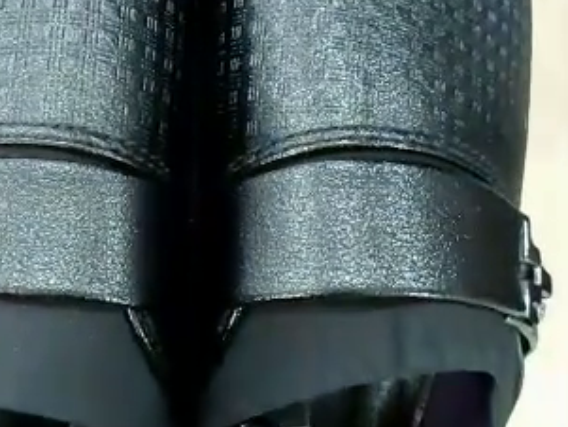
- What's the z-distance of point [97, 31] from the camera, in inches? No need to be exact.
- 4 in
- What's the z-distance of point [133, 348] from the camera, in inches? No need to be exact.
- 4 in
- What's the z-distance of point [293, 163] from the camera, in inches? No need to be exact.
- 5 in
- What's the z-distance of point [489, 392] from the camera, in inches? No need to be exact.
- 5 in
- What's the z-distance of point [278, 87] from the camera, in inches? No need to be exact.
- 5 in
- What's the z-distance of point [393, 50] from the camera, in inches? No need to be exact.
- 5 in
